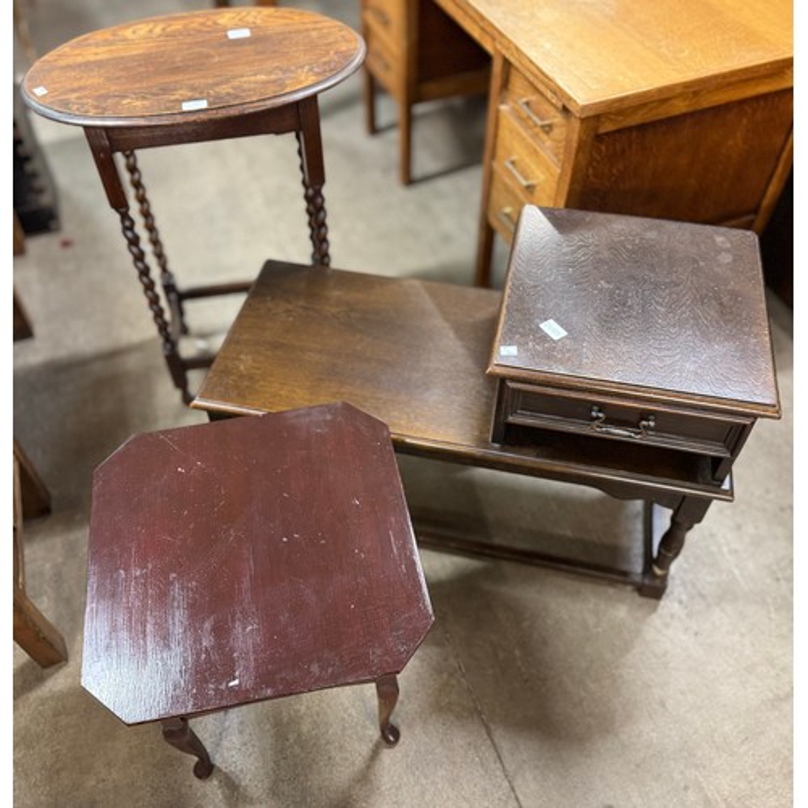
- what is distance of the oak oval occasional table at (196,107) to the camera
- Approximately 184.6 centimetres.
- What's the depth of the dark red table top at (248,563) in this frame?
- Roughly 166.3 centimetres from the viewpoint.
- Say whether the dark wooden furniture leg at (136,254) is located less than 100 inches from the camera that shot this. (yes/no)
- Yes
